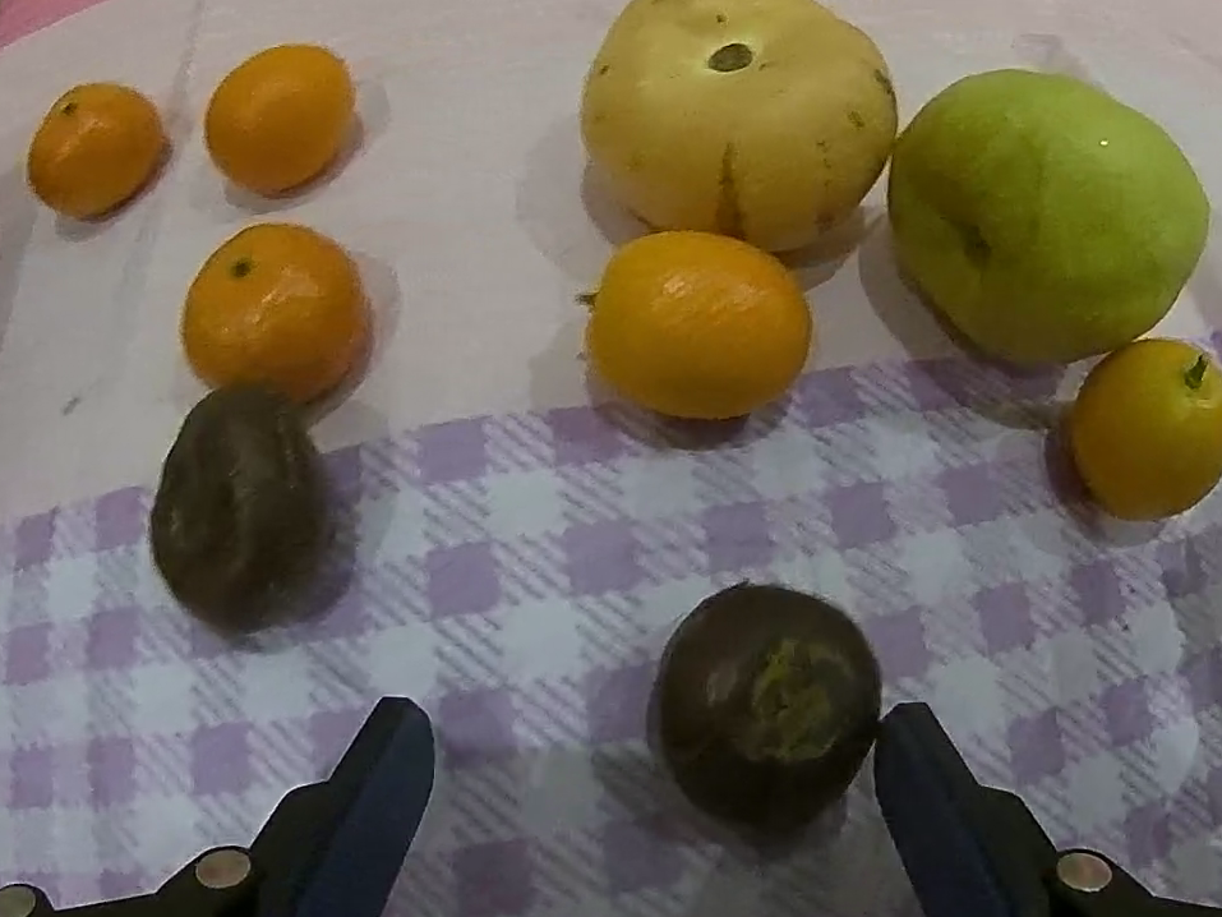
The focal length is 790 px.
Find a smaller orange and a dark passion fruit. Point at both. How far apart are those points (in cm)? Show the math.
Smaller orange: at (281, 115), depth ≈ 15.3 cm
Dark passion fruit: at (764, 709), depth ≈ 11.2 cm
Difference across the image ≈ 15.9 cm
Depth difference = 15.3 - 11.2 = 4.1 cm
Total distance = sqrt(difference across the image^2 + depth difference^2) = sqrt(15.9^2 + 4.1^2) = 16.4 cm
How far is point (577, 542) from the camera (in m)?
0.142
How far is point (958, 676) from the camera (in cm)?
13.7
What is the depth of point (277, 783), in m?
0.123
